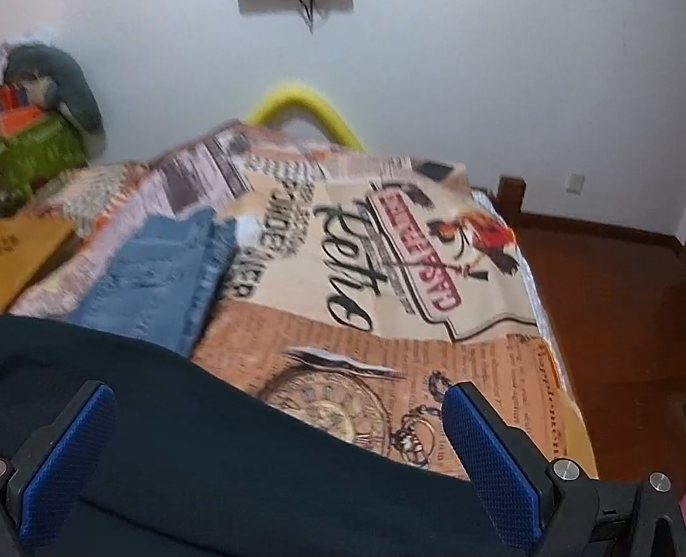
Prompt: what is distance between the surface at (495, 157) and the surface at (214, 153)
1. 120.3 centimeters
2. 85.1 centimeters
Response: 1

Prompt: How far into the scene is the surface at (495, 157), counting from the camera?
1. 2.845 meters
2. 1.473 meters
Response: 2

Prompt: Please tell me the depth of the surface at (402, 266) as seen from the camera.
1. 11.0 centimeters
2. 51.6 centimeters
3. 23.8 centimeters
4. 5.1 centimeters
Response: 2

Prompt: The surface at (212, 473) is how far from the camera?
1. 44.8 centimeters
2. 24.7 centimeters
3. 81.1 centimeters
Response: 2

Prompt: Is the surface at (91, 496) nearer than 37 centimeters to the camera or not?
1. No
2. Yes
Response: 2

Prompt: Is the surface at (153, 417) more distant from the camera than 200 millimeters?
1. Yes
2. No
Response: 1

